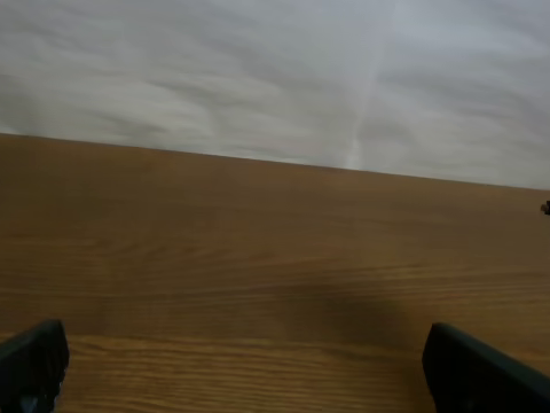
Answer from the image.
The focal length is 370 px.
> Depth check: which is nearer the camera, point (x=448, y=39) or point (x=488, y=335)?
Point (x=488, y=335).
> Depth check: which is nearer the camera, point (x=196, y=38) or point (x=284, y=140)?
Point (x=196, y=38).
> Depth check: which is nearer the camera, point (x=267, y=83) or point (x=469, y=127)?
Point (x=267, y=83).
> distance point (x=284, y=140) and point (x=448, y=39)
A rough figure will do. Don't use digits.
Two hundred ninety-five millimetres.
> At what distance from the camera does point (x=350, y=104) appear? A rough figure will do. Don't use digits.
Six hundred thirty-one millimetres.
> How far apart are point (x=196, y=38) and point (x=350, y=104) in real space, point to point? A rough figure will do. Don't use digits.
Two hundred sixty-nine millimetres.
